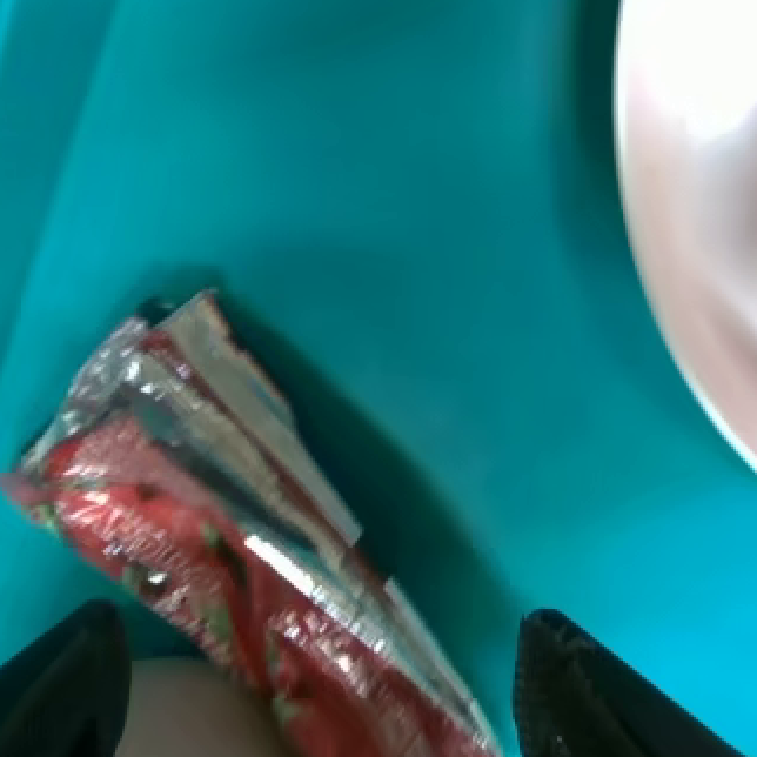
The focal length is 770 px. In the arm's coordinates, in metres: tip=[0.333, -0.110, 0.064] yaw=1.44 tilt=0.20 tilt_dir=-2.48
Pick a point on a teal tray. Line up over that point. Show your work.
Teal tray: at (287, 123)
Where the gripper would land: (365, 436)
Offset right in the image ≈ -0.015 m
Offset up in the image ≈ 0.062 m
Image right, in the arm's axes = (cos(yaw), sin(yaw)) = (cos(1.44), sin(1.44)) = (0.130, 0.991)
Image up, in the arm's axes = (-sin(yaw), cos(yaw)) = (-0.991, 0.130)
Move = offset right × image right + offset up × image up = -0.015 × (0.130, 0.991) + 0.062 × (-0.991, 0.130) = (-0.063, -0.007) m
New position = tip + move = (0.333, -0.110) + (-0.063, -0.007) = (0.270, -0.117) m
Distance to move = √((-0.063)² + (-0.007)²) = 0.063 m
Already lined up (within 0.02 m)? 0.063 ≥ 0.02, so no
